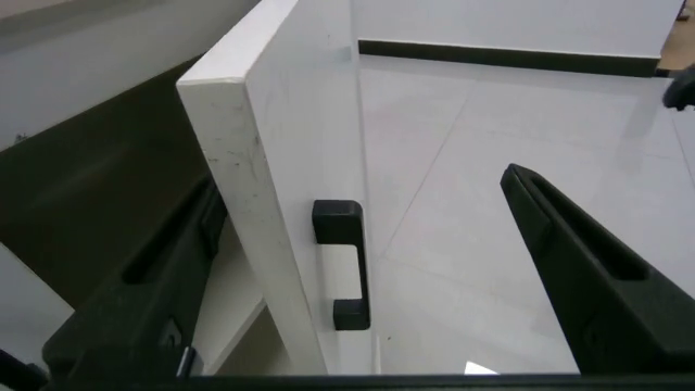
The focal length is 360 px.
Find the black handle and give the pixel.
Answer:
[342, 276]

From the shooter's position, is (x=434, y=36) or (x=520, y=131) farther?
(x=434, y=36)

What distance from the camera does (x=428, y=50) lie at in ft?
5.679

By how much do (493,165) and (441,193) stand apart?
8.37 inches

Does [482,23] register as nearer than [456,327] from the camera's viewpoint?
No

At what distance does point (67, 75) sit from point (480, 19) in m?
1.717

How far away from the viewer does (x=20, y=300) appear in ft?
0.703

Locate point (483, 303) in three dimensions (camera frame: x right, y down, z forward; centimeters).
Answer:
(33.0, 24.5, 84.8)

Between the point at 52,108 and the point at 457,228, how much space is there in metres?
0.944

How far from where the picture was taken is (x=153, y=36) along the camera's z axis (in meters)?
0.255

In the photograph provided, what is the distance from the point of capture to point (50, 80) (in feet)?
0.676

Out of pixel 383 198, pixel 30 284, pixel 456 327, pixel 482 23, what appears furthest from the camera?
pixel 482 23

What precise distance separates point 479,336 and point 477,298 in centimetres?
9.6

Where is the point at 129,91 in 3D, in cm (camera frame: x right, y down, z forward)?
(-15.5, -7.9, 25.1)

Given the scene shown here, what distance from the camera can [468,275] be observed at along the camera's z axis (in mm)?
904

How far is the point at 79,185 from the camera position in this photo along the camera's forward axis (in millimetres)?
236

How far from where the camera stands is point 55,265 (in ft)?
0.763

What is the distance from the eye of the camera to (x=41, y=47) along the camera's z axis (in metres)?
0.196
